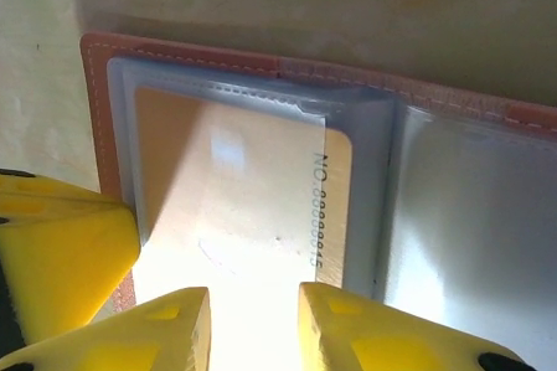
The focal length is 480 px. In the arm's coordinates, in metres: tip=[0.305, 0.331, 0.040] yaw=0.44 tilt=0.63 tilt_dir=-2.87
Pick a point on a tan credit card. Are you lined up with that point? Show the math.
Tan credit card: pixel (242, 174)
Going straight down, the gripper lands at: (285, 277)
Gap right in the picture ≈ -0.010 m
Gap up in the picture ≈ 0.021 m
Picture right, in the arm's axes = (cos(yaw), sin(yaw)) = (cos(0.44), sin(0.44)) = (0.905, 0.426)
Picture up, in the arm's axes = (-sin(yaw), cos(yaw)) = (-0.426, 0.905)
Move = gap right · picture right + gap up · picture up = -0.010 · (0.905, 0.426) + 0.021 · (-0.426, 0.905) = (-0.018, 0.015) m
New position = tip + move = (0.305, 0.331) + (-0.018, 0.015) = (0.287, 0.346) m
Length of the move = √((-0.018)² + 0.015²) = 0.023 m
Lined up (within 0.02 m)? 0.023 ≥ 0.02, so no
